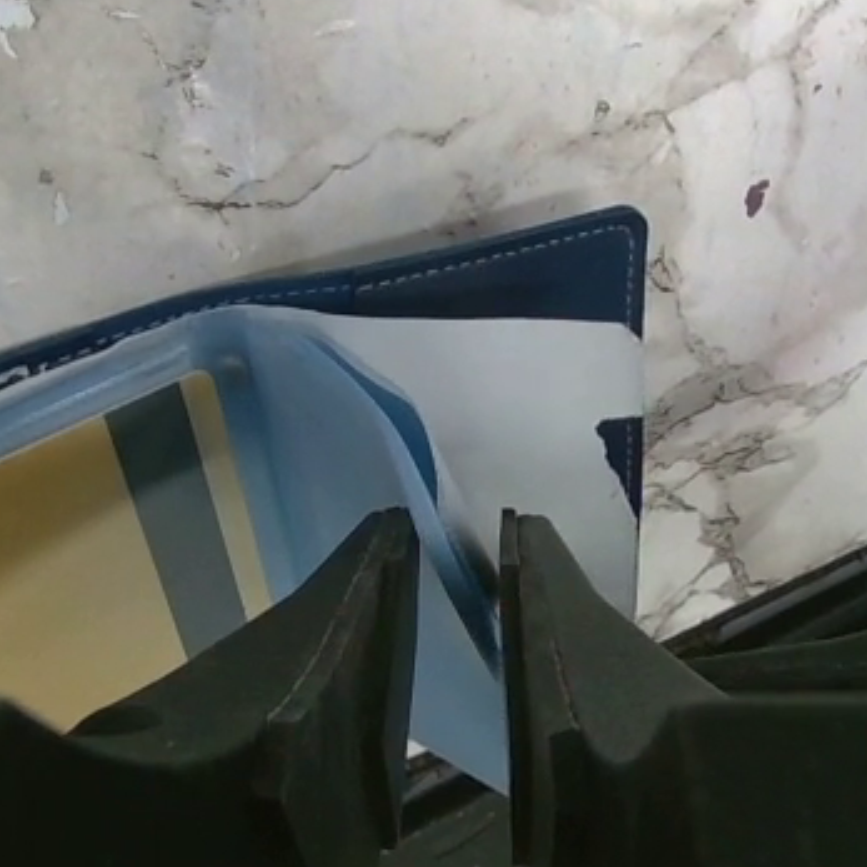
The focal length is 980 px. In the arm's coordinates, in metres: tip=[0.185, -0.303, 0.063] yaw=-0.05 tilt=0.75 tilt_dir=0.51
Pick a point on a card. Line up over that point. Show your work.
Card: at (63, 573)
Going straight down, the gripper lands at: (458, 536)
Gap right in the image: about -0.049 m
Gap up in the image: about -0.007 m
Image right, in the arm's axes = (cos(yaw), sin(yaw)) = (cos(-0.05), sin(-0.05)) = (0.999, -0.050)
Image up, in the arm's axes = (-sin(yaw), cos(yaw)) = (0.050, 0.999)
Move = gap right * image right + gap up * image up = -0.049 * (0.999, -0.050) + (-0.007) * (0.050, 0.999) = (-0.049, -0.005) m
New position = tip + move = (0.185, -0.303) + (-0.049, -0.005) = (0.136, -0.308) m
Distance to move = sqrt((-0.049)^2 + (-0.005)^2) = 0.049 m
Lined up already (within 0.02 m)? 0.049 >= 0.02, so no
